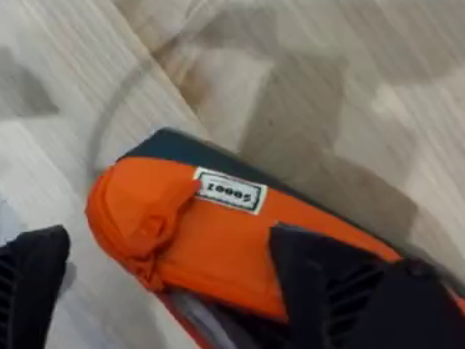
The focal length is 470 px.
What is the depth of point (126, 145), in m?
0.28
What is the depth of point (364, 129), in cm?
24.9
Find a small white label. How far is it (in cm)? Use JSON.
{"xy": [226, 190], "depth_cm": 23.3}
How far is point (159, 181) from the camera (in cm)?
23.4
